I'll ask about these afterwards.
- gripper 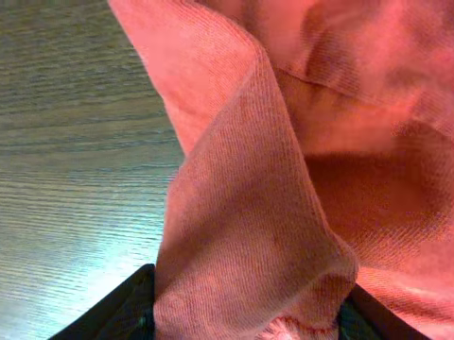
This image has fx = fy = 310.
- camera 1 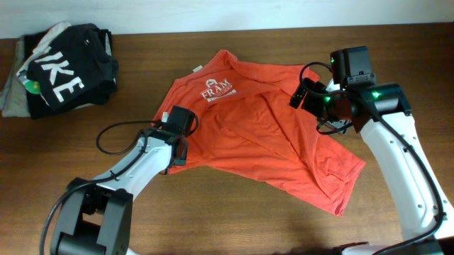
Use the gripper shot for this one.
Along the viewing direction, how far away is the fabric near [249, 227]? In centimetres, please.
8.3
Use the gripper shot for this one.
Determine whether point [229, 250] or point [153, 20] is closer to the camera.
point [229, 250]
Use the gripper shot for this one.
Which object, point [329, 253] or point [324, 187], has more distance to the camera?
point [324, 187]
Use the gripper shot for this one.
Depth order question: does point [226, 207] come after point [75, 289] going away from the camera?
No.
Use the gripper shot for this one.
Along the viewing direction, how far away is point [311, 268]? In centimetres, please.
7.6
